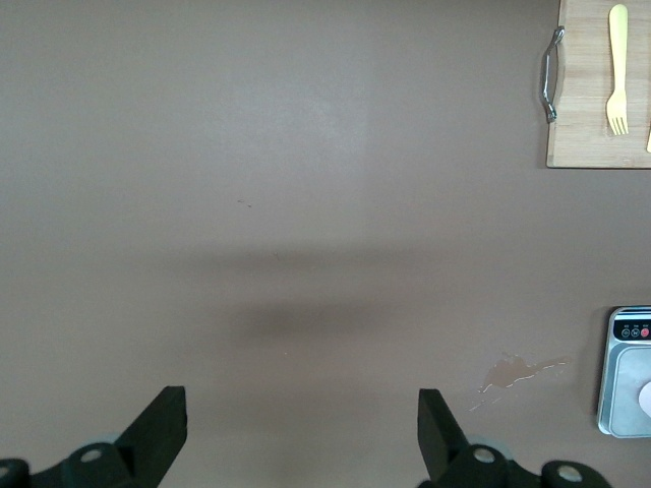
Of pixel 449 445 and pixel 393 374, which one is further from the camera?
pixel 393 374

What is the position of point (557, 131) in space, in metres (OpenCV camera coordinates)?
(0.305, -0.155, 0.520)

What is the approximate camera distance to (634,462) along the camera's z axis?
2.075 ft

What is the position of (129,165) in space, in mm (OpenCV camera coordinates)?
(-256, -107, 503)

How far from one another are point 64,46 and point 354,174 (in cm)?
38.6

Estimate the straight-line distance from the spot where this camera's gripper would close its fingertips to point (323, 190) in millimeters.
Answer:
385

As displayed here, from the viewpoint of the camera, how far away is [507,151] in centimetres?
52.7

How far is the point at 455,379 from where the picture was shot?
1.928ft

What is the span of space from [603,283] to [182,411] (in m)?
0.624

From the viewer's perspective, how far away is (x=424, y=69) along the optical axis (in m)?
0.501

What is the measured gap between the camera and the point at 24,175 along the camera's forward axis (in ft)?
1.634

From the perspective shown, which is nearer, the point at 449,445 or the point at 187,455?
the point at 449,445

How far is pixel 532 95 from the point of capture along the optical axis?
20.28 inches

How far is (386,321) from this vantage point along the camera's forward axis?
0.564 meters

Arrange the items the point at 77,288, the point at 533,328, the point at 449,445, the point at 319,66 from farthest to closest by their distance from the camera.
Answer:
the point at 533,328
the point at 77,288
the point at 319,66
the point at 449,445

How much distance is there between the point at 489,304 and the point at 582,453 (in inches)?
12.10

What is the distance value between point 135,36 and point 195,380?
18.10 inches

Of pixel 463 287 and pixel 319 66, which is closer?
pixel 319 66

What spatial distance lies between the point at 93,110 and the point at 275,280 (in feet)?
1.029

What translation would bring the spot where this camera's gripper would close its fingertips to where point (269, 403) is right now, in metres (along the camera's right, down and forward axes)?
(-0.077, 0.165, 0.413)

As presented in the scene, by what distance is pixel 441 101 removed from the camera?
1.674ft

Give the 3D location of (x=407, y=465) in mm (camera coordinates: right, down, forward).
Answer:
(123, 338, 611)

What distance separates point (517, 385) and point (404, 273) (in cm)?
25.5

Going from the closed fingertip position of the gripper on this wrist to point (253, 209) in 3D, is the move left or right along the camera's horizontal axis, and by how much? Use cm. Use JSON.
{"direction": "left", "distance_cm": 8.9}

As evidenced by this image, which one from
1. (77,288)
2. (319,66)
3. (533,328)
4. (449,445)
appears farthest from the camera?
(533,328)

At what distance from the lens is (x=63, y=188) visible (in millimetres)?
504

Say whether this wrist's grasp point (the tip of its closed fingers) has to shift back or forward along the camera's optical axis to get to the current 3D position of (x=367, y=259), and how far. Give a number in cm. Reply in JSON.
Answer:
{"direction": "forward", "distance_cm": 38.1}
